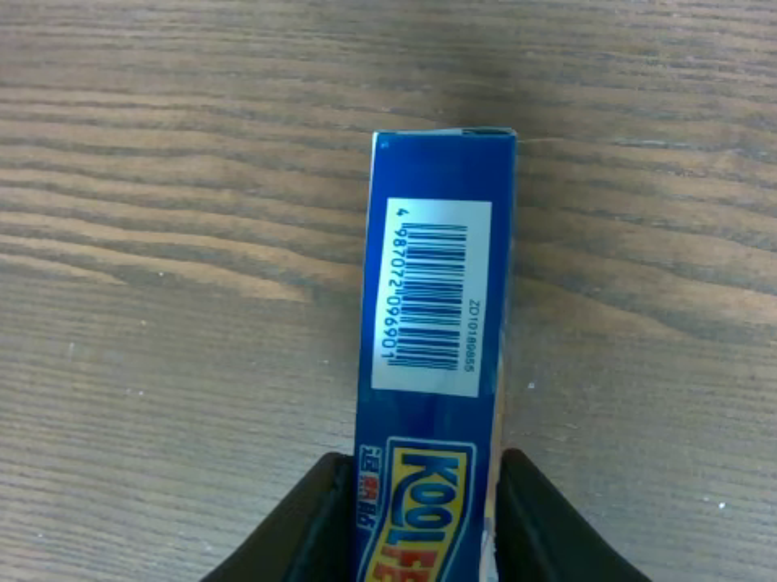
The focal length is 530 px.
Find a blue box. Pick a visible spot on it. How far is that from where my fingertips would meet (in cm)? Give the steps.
Where the fingertips would meet: pixel (405, 477), depth ≈ 9.5 cm
Blue box: pixel (437, 248), depth ≈ 8.4 cm
Ahead = object depth - fingertip depth = 8.4 - 9.5 = -1.1 cm
Right of the fingertips ≈ 0.5 cm
Down from the fingertips ≈ -4.1 cm
Straight-line distance = sqrt(ahead^2 + right^2 + down^2) = sqrt((-1.1)^2 + 0.5^2 + (-4.1)^2) = 4.3 cm
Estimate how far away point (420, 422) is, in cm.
8.3
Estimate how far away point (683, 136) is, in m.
0.198
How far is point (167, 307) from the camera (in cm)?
20.5
